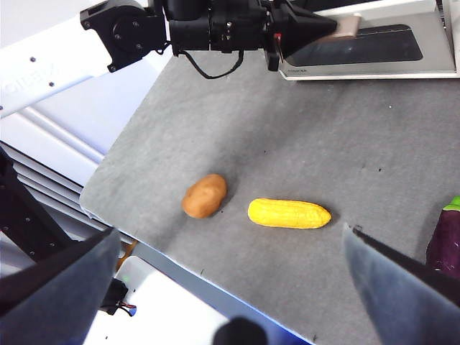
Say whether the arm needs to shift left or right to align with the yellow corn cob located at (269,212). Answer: Right
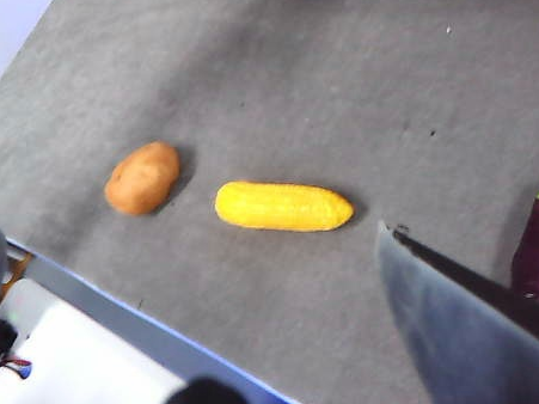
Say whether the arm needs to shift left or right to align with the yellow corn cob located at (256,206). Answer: Right
